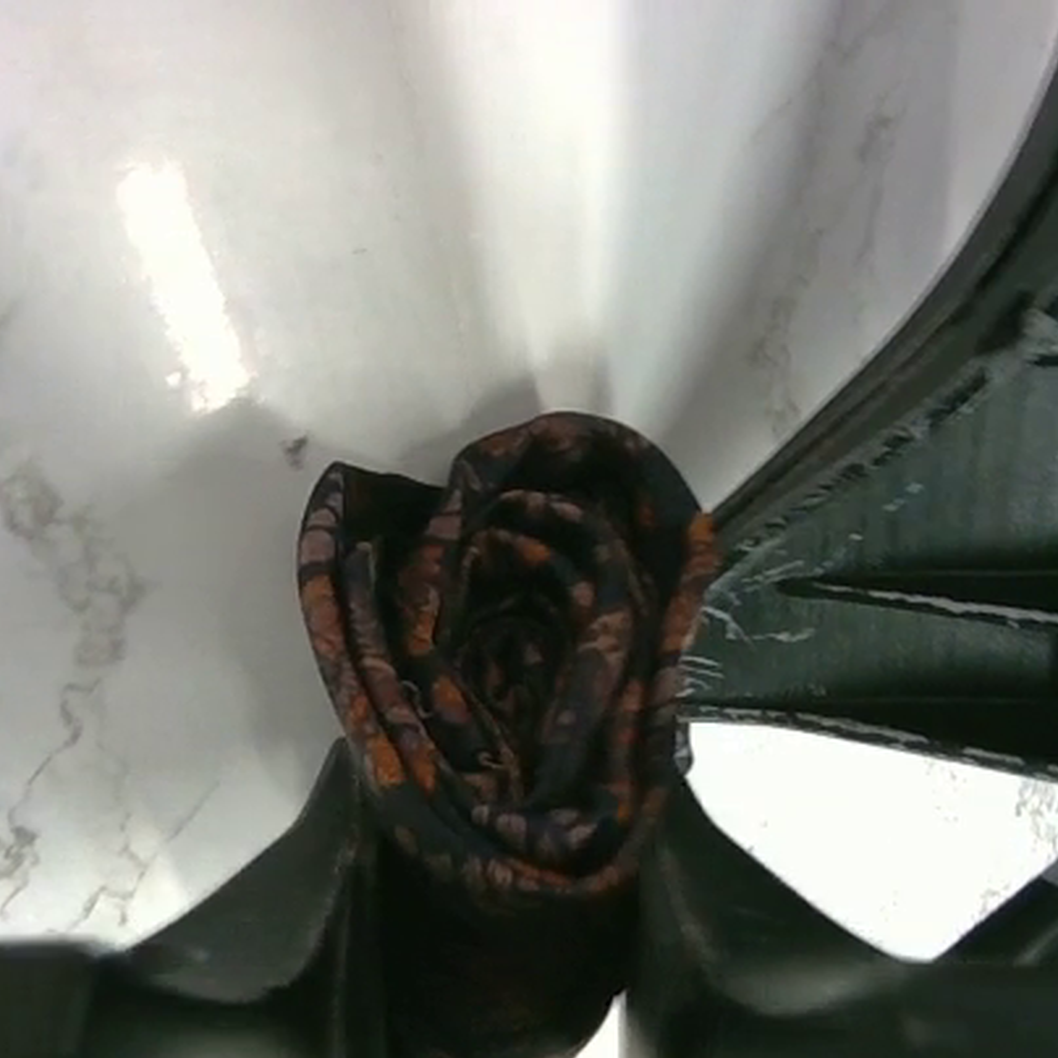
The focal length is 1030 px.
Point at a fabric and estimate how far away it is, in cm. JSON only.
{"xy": [498, 616], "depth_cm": 13.4}
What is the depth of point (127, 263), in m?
0.116
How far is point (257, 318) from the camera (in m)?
0.127
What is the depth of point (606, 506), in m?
0.141
